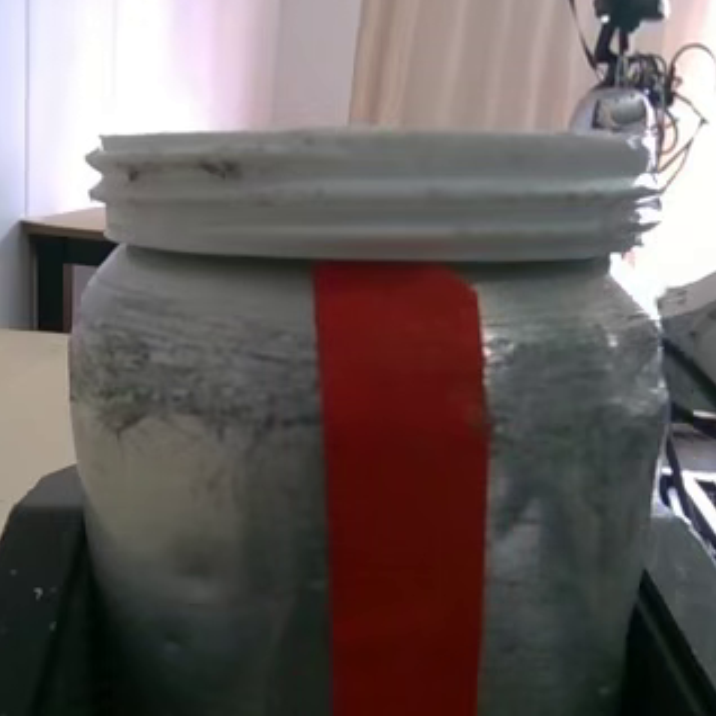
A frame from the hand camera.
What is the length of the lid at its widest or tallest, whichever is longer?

Around 0.040m.

